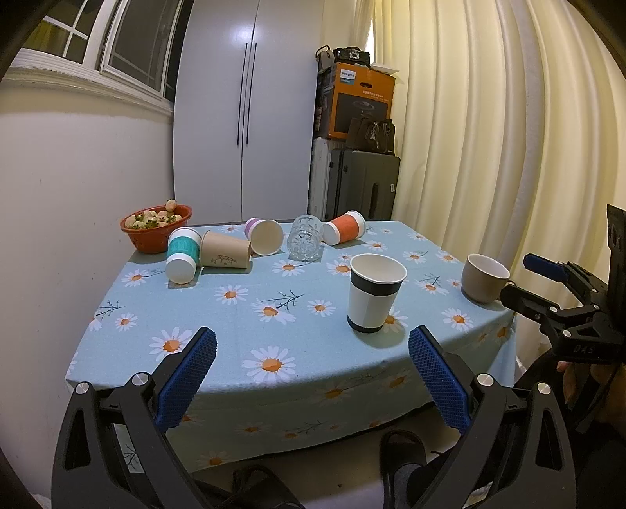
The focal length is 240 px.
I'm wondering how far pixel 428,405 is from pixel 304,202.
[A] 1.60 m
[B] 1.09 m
A
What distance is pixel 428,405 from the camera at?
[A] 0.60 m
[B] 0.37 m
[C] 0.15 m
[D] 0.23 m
A
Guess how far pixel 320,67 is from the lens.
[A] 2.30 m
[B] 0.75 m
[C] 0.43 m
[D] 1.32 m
D
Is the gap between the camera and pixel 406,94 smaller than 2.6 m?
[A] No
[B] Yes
B
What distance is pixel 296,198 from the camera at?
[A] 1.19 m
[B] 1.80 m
B
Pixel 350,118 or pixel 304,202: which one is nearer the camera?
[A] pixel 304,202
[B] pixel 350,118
B
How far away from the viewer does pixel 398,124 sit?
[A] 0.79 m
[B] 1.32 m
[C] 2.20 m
B
